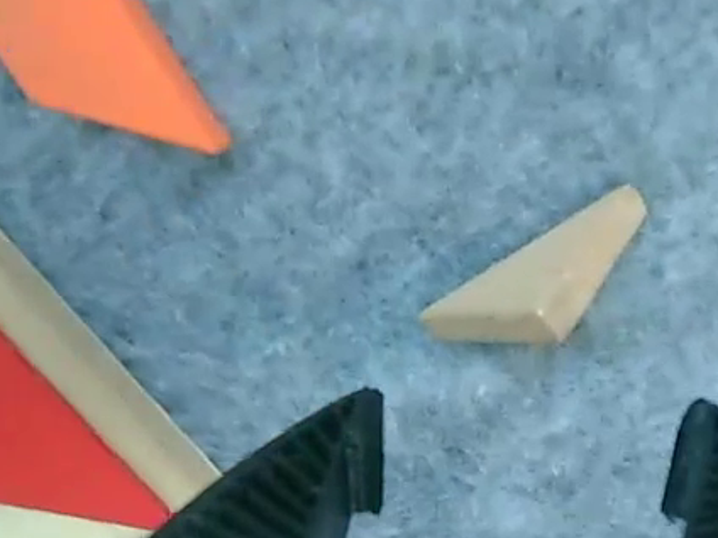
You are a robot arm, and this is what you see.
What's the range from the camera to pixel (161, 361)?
0.167 meters
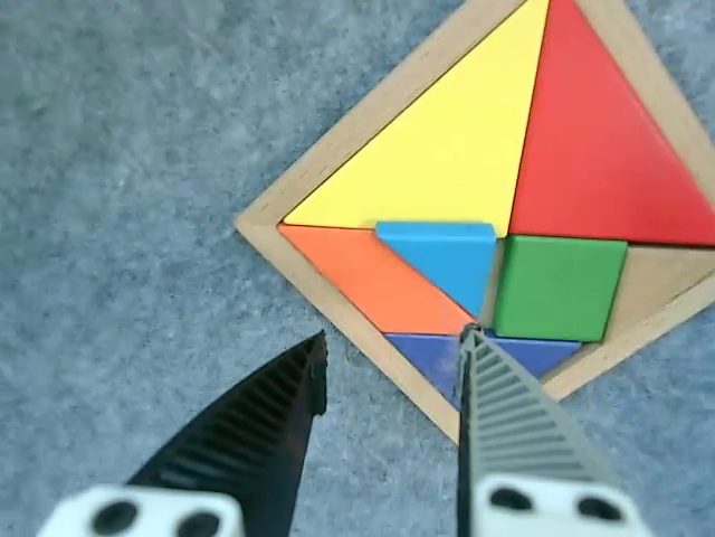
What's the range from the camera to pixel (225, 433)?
0.092 meters
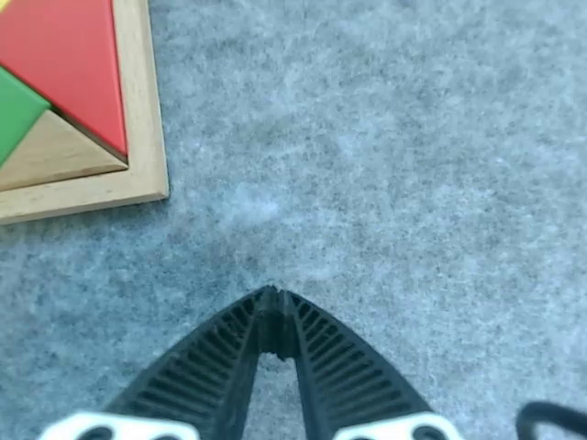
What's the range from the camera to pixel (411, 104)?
0.143 meters
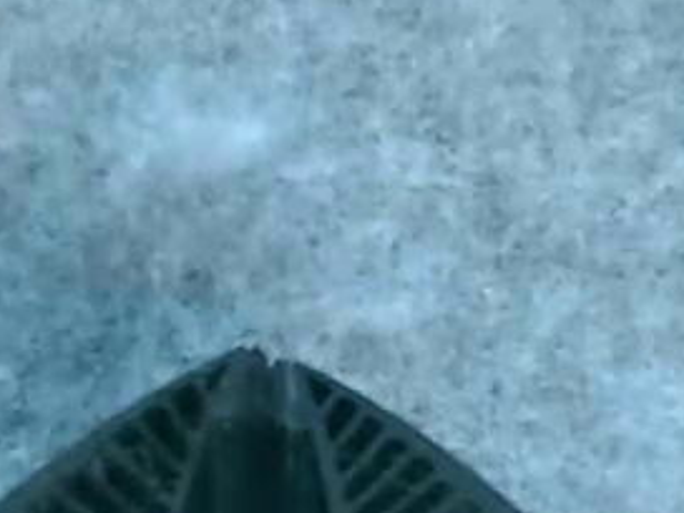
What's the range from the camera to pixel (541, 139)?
0.138 meters
